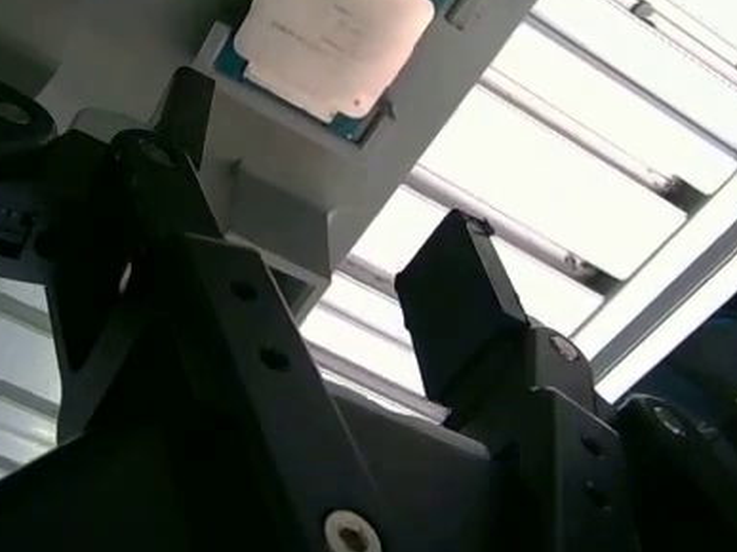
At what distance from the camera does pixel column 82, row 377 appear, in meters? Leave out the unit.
0.099
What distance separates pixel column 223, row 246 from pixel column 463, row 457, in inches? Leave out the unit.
1.5
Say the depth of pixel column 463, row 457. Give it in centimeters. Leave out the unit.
9.3
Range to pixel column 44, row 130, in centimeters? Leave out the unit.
10.0
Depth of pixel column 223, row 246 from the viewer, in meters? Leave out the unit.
0.092
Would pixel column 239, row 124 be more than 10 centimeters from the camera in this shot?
Yes
